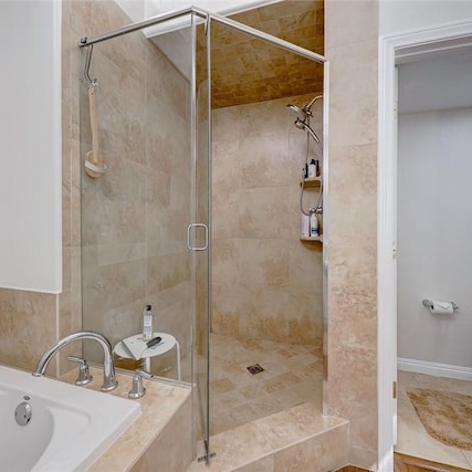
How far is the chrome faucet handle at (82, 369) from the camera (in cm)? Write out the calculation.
Edges: (75, 356), (84, 386)
Actual size ≈ 12.9 cm
Size in the image = √((84 − 75)² + (386 − 356)²) = 31 px
Focal length ≈ 280 px
Distance from the camera = focal length × actual size ÷ size in the image = 280 × 12.9 ÷ 31 = 116.5 cm
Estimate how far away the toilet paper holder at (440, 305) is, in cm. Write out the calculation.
Edges: (422, 303), (458, 307)
Actual size ≈ 30.1 cm
Size in the image = √((458 − 422)² + (307 − 303)²) = 36 px
Distance from the camera = focal length × actual size ÷ size in the image = 280 × 30.1 ÷ 36 = 234.1 cm
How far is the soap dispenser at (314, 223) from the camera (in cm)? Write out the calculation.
Edges: (314, 213), (314, 237)
Actual size ≈ 20.3 cm
Size in the image = 237 − 213 = 24 px
Distance from the camera = focal length × actual size ÷ size in the image = 280 × 20.3 ÷ 24 = 236.8 cm
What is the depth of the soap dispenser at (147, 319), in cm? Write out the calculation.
Edges: (148, 304), (147, 339)
Actual size ≈ 17.9 cm
Size in the image = √((148 − 147)² + (339 − 304)²) = 35 px
Distance from the camera = focal length × actual size ÷ size in the image = 280 × 17.9 ÷ 35 = 143.2 cm
